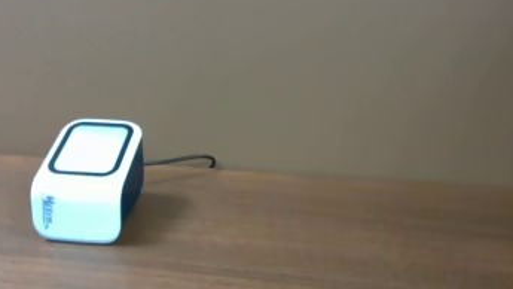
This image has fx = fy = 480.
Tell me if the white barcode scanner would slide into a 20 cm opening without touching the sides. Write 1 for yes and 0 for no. 1
